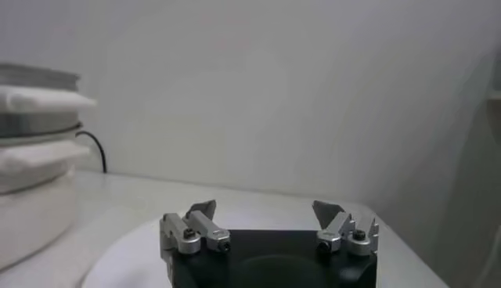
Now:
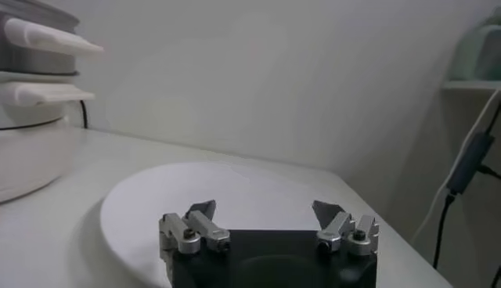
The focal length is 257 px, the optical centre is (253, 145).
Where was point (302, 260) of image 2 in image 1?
on the gripper
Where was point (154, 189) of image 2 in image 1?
[152, 246]
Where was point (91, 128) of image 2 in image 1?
[110, 172]
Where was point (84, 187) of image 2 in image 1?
[84, 245]
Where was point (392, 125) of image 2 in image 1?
[428, 148]
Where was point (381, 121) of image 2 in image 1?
[414, 144]
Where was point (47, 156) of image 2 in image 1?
[44, 216]
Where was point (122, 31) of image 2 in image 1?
[134, 77]
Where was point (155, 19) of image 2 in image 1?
[164, 62]
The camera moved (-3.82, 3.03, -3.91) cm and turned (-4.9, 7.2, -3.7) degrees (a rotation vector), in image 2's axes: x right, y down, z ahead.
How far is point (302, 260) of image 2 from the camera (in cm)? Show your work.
Match in image 1: it moves with the camera, so can't triangulate
Depth by eye ~ 13.3 cm
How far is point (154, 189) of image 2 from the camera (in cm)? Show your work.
Match in image 1: (152, 246)
Lens distortion: small
With the camera's turn undone = (152, 246) rotated by (4.9, -7.2, 3.7) degrees = (110, 219)
Parallax in x = 110 - 154 = -44 px
Pixels from centre = 110 - 253 = -143 px
Depth = (focal length * move right - pixels from centre * move ahead) / parallax = (257 * (-3.82) - (-143) * (-3.91)) / (-44) = (-981.74 - 559.13) / (-44) = -1540.87 / (-44) = 35.0 cm
